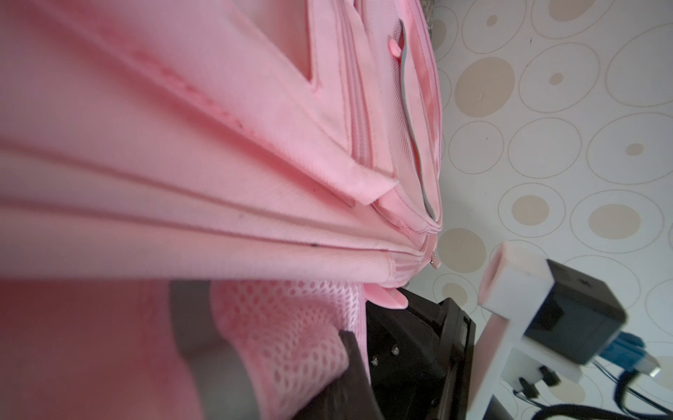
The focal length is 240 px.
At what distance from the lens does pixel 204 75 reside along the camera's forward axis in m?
0.043

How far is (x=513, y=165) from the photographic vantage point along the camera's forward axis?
1.551 ft

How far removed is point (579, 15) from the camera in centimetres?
38.7

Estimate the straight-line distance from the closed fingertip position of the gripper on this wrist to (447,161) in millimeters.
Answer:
543

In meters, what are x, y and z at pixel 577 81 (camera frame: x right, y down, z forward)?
(0.415, -0.204, 0.399)

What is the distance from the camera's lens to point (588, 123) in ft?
1.315

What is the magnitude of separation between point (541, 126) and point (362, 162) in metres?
0.540

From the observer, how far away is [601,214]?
0.409 metres

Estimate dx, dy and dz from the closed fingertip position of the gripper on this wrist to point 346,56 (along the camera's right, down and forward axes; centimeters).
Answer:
(0.4, -9.4, -2.4)

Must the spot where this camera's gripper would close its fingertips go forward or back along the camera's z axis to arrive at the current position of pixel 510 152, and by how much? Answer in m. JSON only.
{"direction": "forward", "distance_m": 0.378}

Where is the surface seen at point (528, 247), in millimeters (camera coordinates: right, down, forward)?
(399, 75, 482)

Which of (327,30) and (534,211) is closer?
(327,30)

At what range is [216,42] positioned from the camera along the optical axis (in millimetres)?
43

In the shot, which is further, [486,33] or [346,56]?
[486,33]

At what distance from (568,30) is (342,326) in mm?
603

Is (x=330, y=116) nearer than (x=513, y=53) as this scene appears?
Yes

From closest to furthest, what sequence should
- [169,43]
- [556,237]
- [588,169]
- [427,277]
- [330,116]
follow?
1. [169,43]
2. [330,116]
3. [588,169]
4. [556,237]
5. [427,277]

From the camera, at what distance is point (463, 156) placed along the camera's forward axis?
0.525 m

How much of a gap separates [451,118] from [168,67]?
0.588m

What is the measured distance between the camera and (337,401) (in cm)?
6.2

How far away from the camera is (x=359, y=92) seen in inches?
2.95

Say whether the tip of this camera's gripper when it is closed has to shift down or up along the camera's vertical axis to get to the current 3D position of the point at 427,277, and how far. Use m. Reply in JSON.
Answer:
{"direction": "down", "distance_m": 0.120}

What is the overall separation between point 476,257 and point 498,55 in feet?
1.300

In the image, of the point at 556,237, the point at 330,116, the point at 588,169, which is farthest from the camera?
the point at 556,237

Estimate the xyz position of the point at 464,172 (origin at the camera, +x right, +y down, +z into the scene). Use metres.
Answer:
(0.294, -0.076, 0.529)

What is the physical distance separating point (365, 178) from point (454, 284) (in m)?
0.620

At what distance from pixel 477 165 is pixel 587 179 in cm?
17.2
